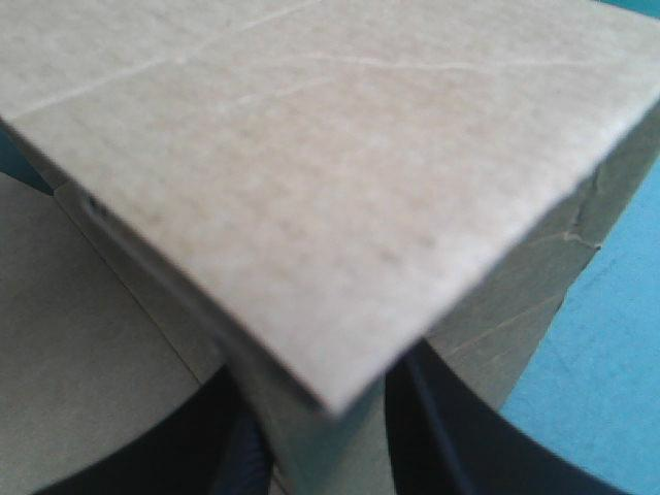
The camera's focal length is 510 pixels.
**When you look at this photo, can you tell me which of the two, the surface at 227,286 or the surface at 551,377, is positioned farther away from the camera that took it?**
the surface at 551,377

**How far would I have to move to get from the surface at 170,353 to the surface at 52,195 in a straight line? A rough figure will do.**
approximately 143 millimeters

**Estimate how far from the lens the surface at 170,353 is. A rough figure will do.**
approximately 260 millimeters

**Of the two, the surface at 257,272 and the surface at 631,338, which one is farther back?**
the surface at 631,338

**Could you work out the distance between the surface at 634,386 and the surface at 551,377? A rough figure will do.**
approximately 36 millimeters

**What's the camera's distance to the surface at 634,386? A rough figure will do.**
approximately 232 millimeters

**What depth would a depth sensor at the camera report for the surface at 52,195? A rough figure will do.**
approximately 326 millimeters

